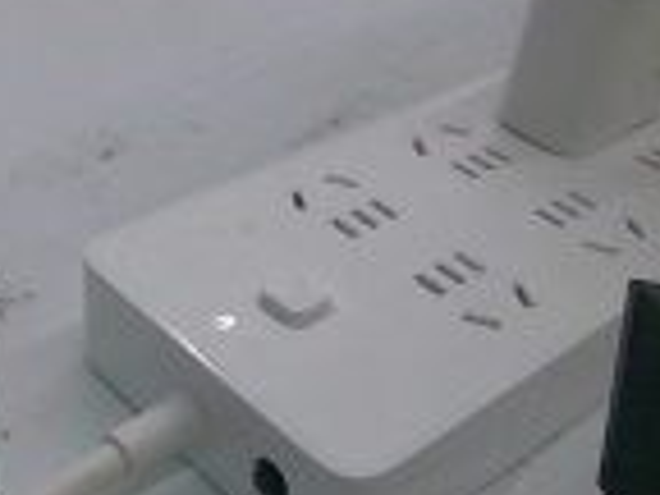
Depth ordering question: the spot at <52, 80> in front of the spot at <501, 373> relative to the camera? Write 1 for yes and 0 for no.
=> 0
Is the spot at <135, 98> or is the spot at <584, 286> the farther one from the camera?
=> The spot at <135, 98>, I'd say.
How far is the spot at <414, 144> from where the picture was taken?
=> About 0.265 m from the camera.
